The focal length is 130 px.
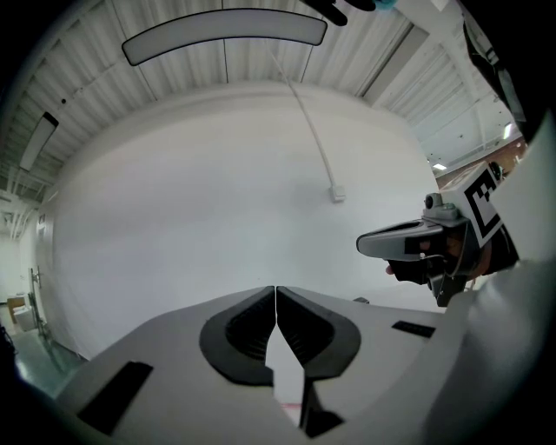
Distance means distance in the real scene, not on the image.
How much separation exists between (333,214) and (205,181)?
0.691 m

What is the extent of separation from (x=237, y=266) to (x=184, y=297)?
314 mm

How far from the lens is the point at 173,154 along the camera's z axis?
599 mm

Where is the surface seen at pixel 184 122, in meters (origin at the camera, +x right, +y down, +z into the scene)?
(-0.610, -0.669, 0.640)

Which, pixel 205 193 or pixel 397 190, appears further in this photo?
pixel 397 190

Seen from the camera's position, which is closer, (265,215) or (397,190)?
(265,215)

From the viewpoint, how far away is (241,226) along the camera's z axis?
598 mm

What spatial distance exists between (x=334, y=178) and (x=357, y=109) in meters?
0.966

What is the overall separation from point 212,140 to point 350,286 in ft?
3.735

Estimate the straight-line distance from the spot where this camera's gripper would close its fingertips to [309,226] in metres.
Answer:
0.559

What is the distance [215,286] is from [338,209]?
0.734 m

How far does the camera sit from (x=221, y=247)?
0.569 metres

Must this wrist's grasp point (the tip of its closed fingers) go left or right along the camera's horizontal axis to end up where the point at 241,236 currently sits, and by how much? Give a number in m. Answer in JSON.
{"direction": "left", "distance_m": 0.165}

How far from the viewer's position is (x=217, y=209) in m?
0.593

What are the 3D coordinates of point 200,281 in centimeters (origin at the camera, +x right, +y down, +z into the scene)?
(-35.1, 27.3, 52.9)

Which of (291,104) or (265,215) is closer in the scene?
(265,215)

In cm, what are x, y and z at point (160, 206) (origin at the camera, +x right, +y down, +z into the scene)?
(-60.1, -8.3, 54.9)

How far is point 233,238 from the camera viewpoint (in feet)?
1.913

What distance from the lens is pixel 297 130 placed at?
2.421 feet

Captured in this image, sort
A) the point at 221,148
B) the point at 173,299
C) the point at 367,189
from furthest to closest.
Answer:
the point at 367,189
the point at 221,148
the point at 173,299

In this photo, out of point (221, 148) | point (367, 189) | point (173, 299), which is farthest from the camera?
point (367, 189)

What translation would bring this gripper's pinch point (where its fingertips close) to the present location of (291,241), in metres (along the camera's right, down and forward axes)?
(0.065, 0.037, 0.510)

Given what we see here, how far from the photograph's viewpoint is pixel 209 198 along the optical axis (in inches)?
23.43

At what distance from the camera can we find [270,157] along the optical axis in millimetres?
676

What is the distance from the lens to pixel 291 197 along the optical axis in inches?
25.77

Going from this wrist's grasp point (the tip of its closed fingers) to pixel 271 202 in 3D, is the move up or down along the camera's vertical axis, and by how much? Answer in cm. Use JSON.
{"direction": "up", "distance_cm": 15.3}

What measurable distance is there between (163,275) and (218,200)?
1.541 ft
